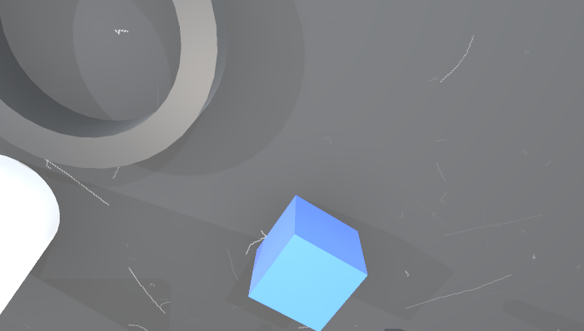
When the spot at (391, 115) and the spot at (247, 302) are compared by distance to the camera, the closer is the spot at (391, 115).
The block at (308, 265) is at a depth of 173 millimetres.
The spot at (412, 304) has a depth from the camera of 223 millimetres.
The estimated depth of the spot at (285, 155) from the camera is 194 millimetres.
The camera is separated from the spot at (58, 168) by 199 millimetres.
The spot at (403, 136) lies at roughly 189 millimetres from the camera.
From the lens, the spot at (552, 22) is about 170 millimetres away.
